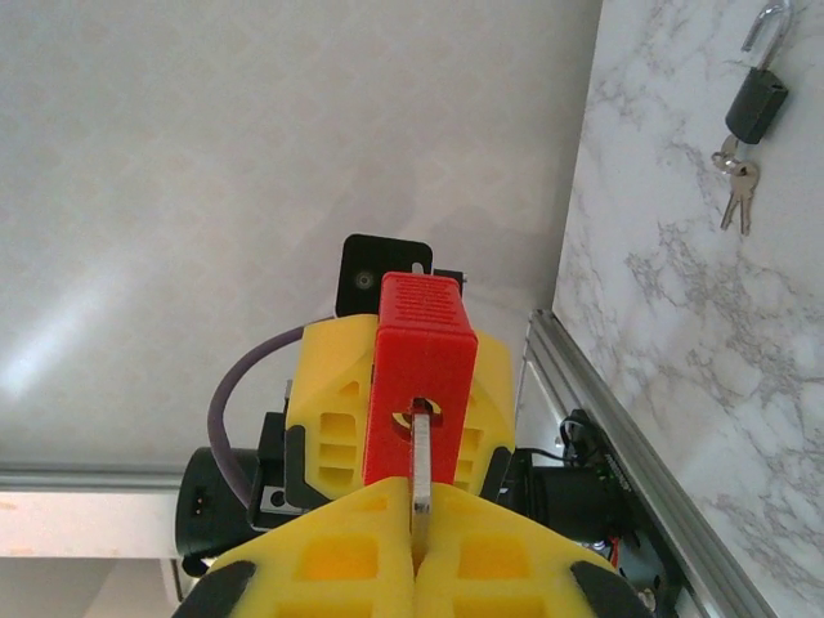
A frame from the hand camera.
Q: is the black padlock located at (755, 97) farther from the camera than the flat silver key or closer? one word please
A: farther
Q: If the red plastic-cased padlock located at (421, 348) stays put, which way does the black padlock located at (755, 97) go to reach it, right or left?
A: left
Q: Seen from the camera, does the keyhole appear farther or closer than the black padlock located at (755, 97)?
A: closer
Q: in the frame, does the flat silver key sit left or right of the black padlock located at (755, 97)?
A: left
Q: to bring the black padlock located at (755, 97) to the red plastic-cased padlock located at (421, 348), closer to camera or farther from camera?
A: closer
